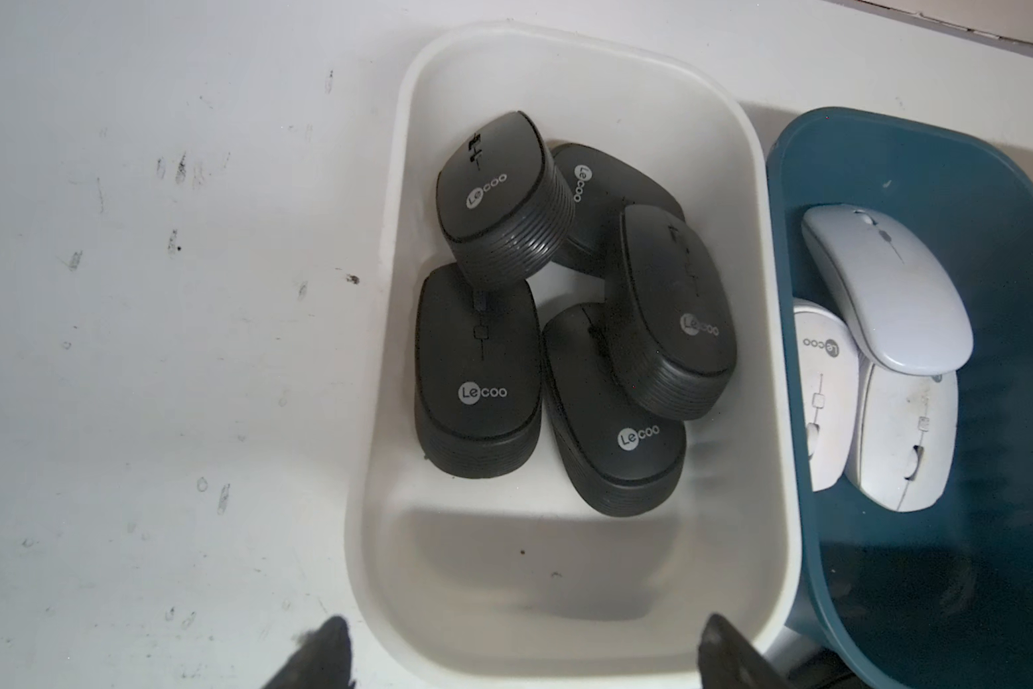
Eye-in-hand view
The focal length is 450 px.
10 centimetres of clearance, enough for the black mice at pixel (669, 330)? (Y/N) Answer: Y
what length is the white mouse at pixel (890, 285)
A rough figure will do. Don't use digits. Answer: ten centimetres
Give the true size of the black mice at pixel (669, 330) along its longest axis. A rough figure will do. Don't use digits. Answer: ten centimetres
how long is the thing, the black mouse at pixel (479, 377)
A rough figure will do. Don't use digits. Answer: eight centimetres
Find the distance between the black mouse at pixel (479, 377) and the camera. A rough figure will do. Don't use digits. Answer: nineteen centimetres
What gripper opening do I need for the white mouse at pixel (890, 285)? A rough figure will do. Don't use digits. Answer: six centimetres
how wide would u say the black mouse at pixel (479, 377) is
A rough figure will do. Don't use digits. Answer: six centimetres
